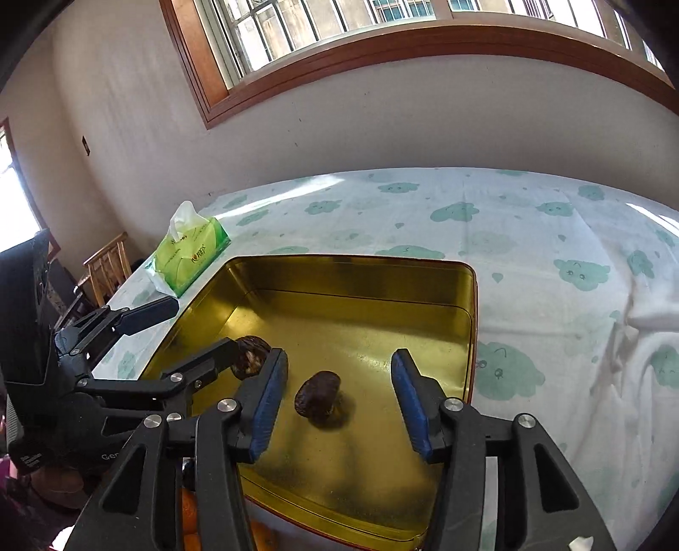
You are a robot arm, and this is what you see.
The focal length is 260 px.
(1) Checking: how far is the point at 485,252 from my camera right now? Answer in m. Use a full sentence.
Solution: Along the camera's viewing axis, the point at 485,252 is 0.233 m out.
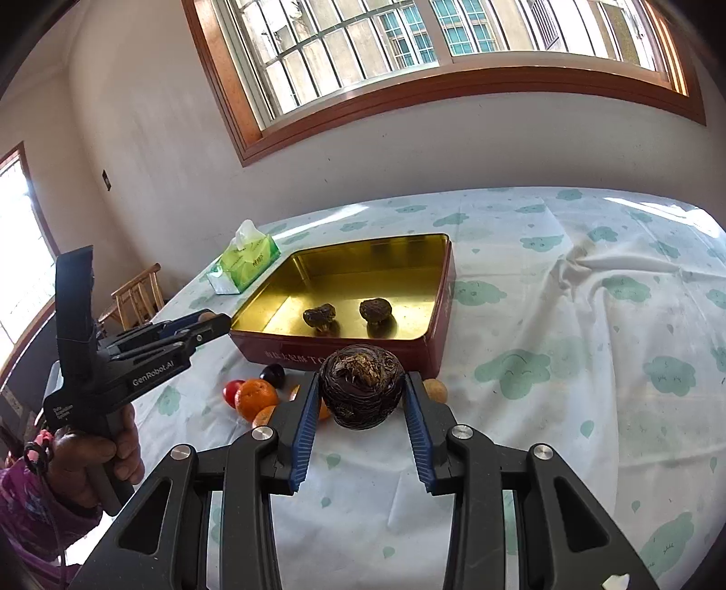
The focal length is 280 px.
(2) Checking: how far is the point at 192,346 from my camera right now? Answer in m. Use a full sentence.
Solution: Along the camera's viewing axis, the point at 192,346 is 0.184 m out.
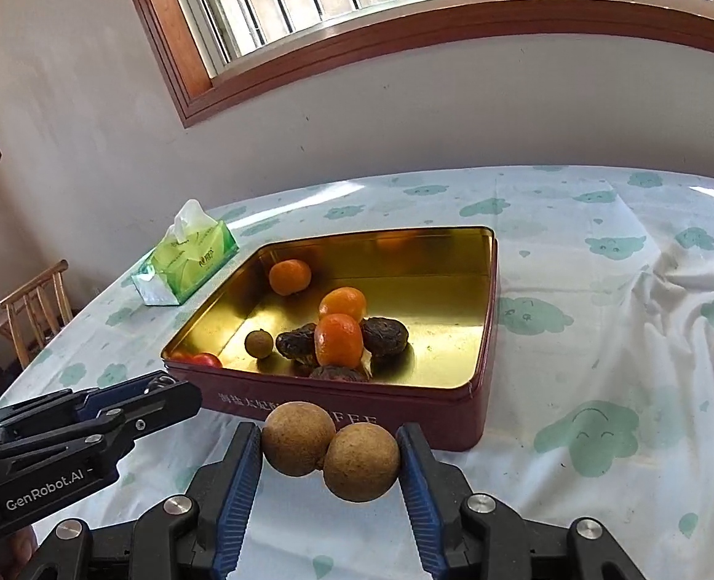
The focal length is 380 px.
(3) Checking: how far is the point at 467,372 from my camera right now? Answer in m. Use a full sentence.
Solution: Along the camera's viewing axis, the point at 467,372 is 0.239 m out.
